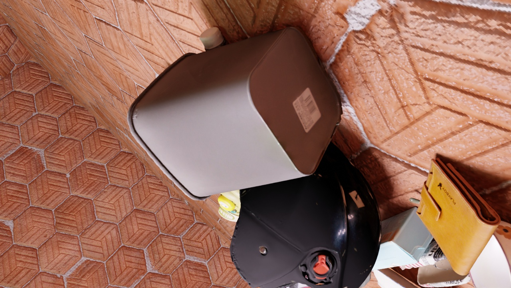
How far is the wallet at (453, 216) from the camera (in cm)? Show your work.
Edge pixels: (432, 159), (465, 275)
Actual size ≈ 15.7 cm
Size in pixels = √((465 - 432)² + (275 - 159)²) = 121 px
Focal length ≈ 370 px
Distance from the camera = focal length × actual size / size in pixels = 370 × 15.7 / 121 = 48.0 cm
